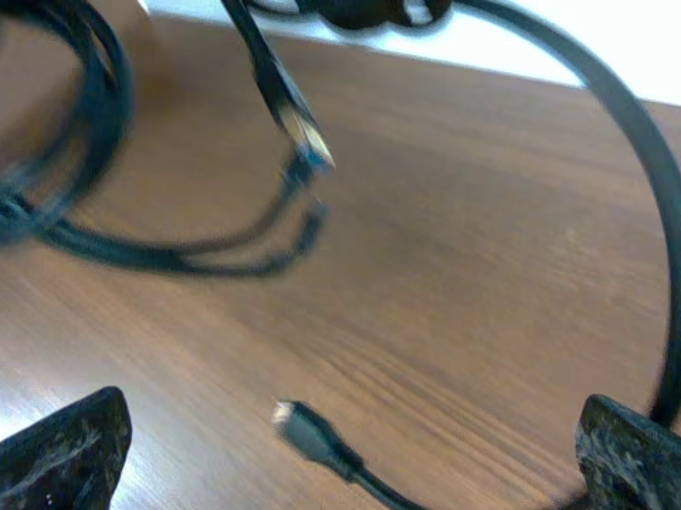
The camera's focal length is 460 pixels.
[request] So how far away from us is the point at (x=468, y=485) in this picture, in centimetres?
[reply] 34.3 centimetres
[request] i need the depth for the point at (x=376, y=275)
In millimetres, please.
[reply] 461 millimetres
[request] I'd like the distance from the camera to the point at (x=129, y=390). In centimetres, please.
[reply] 47.3 centimetres
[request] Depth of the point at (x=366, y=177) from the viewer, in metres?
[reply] 0.533 metres
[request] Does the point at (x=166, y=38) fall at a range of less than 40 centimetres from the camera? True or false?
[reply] false
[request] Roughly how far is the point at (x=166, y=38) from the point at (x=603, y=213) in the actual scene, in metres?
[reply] 0.790 metres
